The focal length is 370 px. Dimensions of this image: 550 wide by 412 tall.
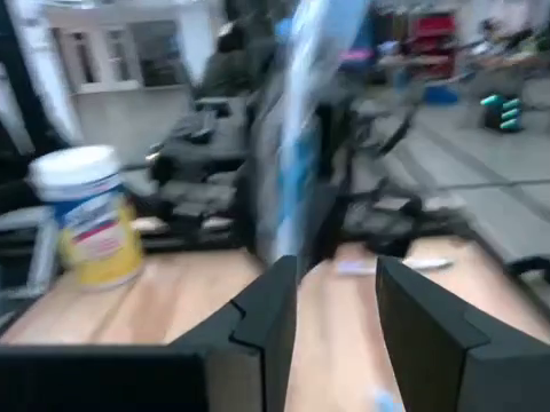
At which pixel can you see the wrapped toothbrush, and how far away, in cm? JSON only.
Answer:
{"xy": [300, 126], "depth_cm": 23.6}

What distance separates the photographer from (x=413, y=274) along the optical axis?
0.294 feet

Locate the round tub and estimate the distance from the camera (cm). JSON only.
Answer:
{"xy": [89, 218], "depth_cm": 56.6}

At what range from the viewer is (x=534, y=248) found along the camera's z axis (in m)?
2.05

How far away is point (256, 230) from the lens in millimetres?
232

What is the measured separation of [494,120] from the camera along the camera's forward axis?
4.31 meters

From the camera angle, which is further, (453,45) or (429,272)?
(453,45)

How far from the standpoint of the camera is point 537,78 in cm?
443.5

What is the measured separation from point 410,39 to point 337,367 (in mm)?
6270

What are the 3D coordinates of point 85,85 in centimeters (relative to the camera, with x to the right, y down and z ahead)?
(-253.4, -162.3, 516.9)

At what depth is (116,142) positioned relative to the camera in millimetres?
4016

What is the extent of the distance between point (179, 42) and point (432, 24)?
3.76 meters

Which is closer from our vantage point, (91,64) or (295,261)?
(295,261)

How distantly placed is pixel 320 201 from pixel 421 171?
3429mm

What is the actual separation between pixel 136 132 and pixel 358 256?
410.1 centimetres

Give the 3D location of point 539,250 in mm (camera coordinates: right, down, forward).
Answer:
(1540, 258, 2048)

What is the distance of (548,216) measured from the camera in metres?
2.39

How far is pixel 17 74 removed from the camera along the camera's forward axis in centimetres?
58.8

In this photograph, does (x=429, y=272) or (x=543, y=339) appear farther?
(x=429, y=272)
